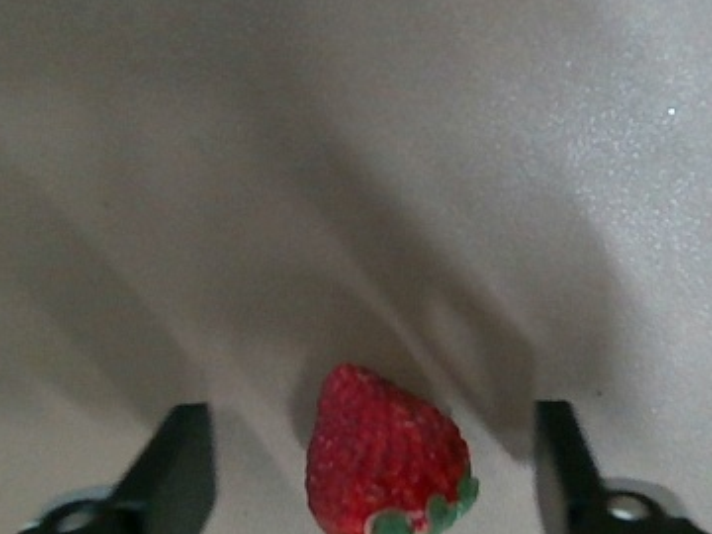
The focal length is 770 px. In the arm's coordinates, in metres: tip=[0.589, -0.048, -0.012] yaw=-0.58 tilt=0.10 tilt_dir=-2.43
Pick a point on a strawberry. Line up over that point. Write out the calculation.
Strawberry: pixel (388, 461)
Where the gripper would land: (375, 467)
Error right in the image ≈ 0.005 m
Error up in the image ≈ 0.018 m
Image right, in the arm's axes = (cos(yaw), sin(yaw)) = (cos(-0.58), sin(-0.58)) = (0.836, -0.548)
Image up, in the arm's axes = (-sin(yaw), cos(yaw)) = (0.548, 0.836)
Move = error right × image right + error up × image up = 0.005 × (0.836, -0.548) + 0.018 × (0.548, 0.836) = (0.014, 0.012) m
New position = tip + move = (0.589, -0.048) + (0.014, 0.012) = (0.603, -0.036) m
Length of the move = √(0.014² + 0.012²) = 0.018 m
Lined up before the move (within 0.02 m)? 0.018 < 0.02, so yes
